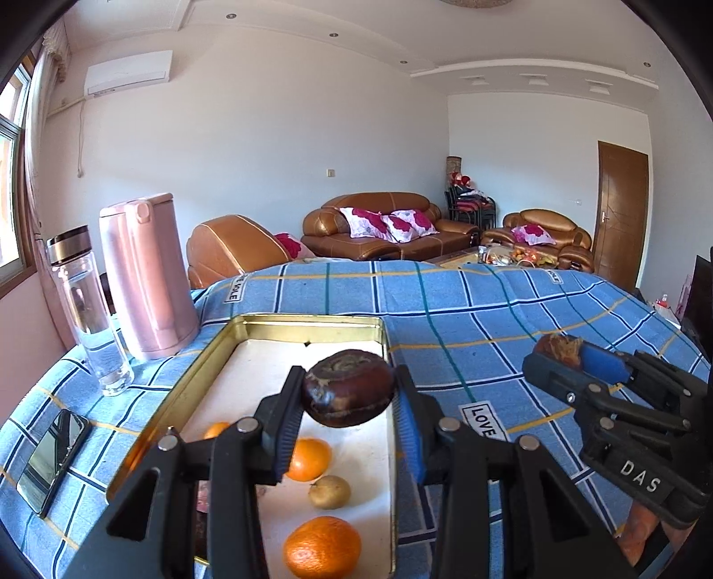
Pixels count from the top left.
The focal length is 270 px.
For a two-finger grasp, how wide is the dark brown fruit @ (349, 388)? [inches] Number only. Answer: 1.5
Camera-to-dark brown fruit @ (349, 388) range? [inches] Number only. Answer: 3.8
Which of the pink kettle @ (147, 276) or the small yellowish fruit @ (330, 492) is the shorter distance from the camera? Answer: small yellowish fruit
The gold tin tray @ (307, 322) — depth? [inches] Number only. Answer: 13.3
